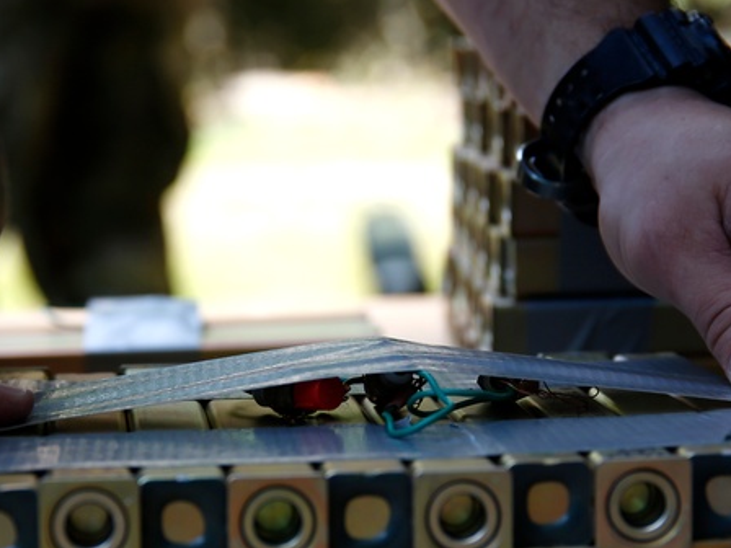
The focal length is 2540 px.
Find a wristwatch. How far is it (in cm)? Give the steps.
Location: (625, 74)
Edge pixels: (518, 172), (720, 35)
Apparent size = sqrt((720 - 518)^2 + (172 - 35)^2) = 244 px
Physical size: about 8.3 cm
Depth = focal length * physical size / apparent size = 2540 * 8.3 / 244 = 86.4 cm
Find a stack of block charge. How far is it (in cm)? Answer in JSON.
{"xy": [397, 532], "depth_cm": 67.4}
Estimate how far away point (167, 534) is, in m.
0.67
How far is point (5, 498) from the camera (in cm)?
66.1
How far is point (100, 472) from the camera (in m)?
0.67
